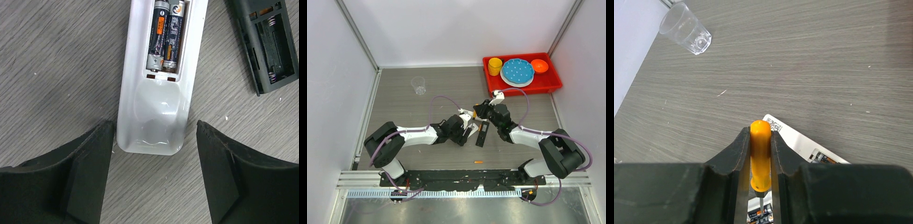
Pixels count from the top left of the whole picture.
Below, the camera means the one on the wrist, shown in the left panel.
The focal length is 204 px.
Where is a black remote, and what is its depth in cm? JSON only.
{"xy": [265, 32], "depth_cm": 14.6}
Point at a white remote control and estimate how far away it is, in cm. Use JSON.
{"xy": [158, 79], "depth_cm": 13.5}
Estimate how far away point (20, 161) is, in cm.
14.8
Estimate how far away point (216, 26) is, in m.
0.15
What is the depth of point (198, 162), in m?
0.17
